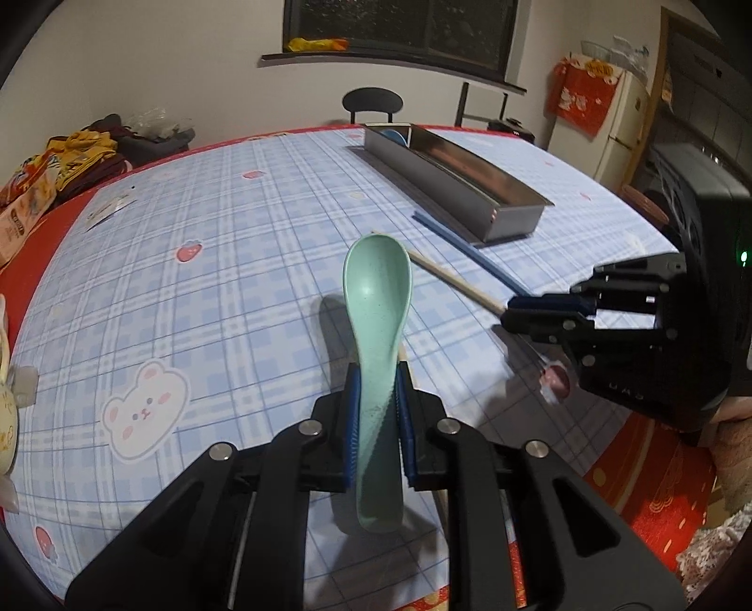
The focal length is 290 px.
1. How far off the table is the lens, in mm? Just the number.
135
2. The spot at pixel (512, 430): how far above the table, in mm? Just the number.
0
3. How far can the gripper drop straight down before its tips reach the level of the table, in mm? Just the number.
17
